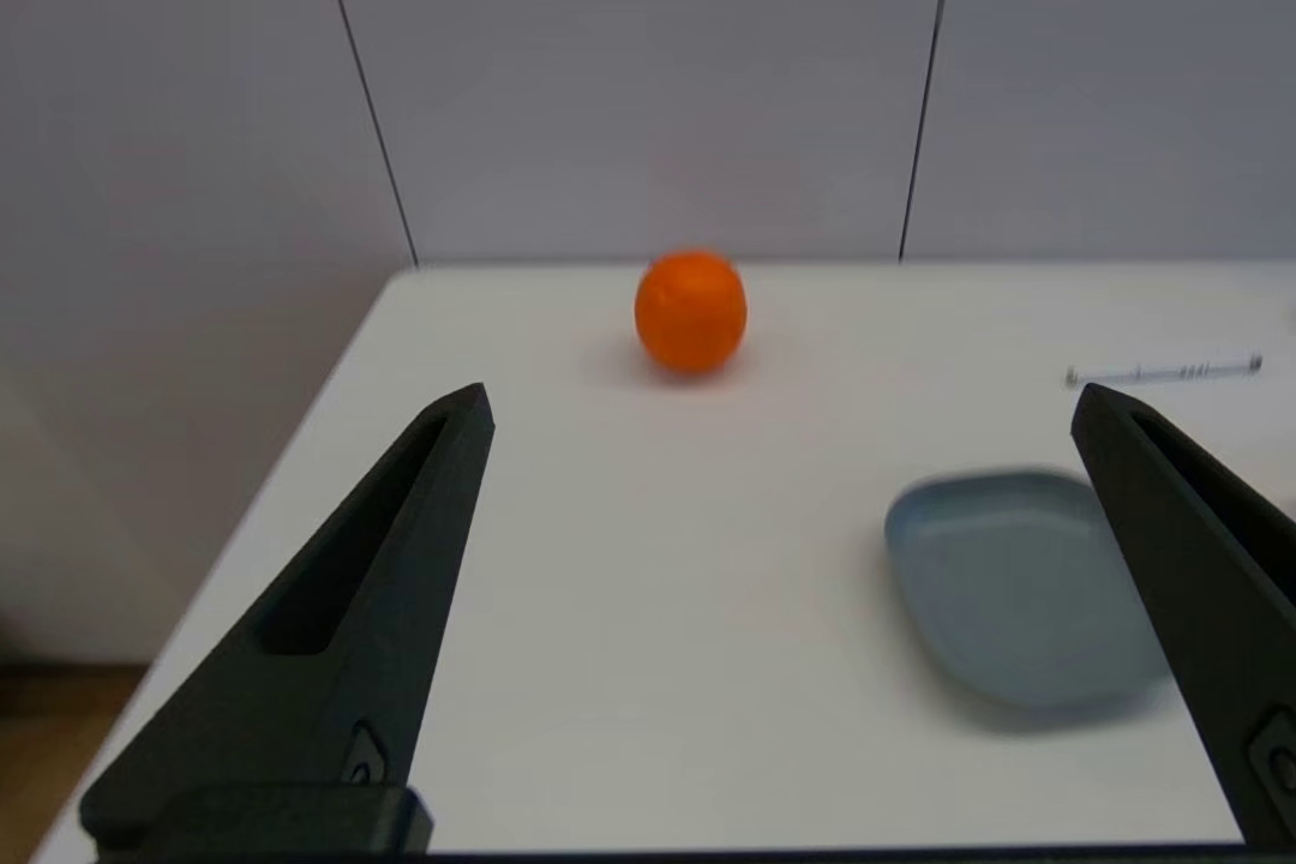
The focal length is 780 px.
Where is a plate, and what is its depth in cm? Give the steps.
Pixel: (1018, 587)
Endpoints: (967, 476), (1065, 712)
Size in the image = √((1065 - 967)² + (712 - 476)²) = 256 px
Physical size ≈ 13.0 cm
Distance from the camera = focal length × physical size / size in the image = 780 × 13.0 / 256 = 39.6 cm
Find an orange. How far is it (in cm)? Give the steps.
Pixel: (689, 312)
Endpoints: (690, 251), (690, 376)
Size in the image = 376 - 251 = 125 px
Physical size ≈ 7.9 cm
Distance from the camera = focal length × physical size / size in the image = 780 × 7.9 / 125 = 49.3 cm
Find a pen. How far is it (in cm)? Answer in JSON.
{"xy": [1163, 372], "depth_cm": 52.0}
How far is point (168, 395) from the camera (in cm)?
70.5
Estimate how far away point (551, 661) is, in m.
0.357
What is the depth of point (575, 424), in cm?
48.4
